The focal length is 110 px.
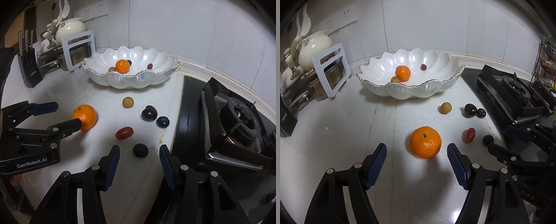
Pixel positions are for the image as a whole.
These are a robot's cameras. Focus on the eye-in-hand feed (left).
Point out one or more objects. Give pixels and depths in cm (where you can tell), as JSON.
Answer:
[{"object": "tan longan", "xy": [128, 102], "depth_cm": 20.6}, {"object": "red oval fruit", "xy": [124, 133], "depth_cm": 16.2}, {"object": "black gas stove", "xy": [238, 120]}, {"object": "small dark fruit", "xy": [140, 150], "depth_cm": 14.5}, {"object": "knife block", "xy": [28, 69]}]

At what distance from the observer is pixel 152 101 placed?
0.24m

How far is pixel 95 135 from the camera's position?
17.2 centimetres

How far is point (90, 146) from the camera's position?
156mm

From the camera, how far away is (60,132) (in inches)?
3.69

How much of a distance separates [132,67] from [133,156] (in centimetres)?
30.7

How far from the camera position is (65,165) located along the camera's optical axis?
12.8 cm

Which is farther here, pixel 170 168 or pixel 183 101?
pixel 183 101

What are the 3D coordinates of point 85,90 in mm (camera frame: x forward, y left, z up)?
(265, 151, 80)

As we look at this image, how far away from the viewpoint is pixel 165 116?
207 mm

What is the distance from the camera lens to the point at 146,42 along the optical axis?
355 mm

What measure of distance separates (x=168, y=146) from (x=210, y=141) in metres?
0.07

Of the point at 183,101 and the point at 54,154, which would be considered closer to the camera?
the point at 54,154

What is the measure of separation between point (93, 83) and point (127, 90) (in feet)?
0.39

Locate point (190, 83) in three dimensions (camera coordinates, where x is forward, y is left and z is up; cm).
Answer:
(30.1, -16.4, 11.4)

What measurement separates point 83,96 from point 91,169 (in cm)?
22.7

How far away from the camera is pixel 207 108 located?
205 mm
